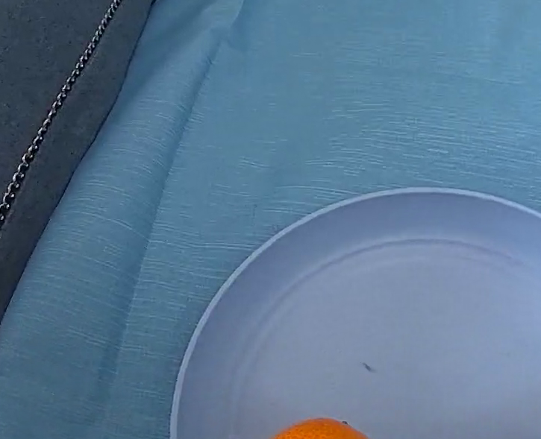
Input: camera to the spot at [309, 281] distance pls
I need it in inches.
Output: around 8.6 in
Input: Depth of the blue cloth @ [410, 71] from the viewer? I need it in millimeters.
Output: around 301 mm
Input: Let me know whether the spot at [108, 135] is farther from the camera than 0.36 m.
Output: no
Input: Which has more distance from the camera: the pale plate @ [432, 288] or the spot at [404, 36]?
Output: the spot at [404, 36]
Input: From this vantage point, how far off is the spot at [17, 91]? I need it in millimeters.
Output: around 244 mm
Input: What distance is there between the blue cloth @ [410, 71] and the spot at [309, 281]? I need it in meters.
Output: around 0.151 m
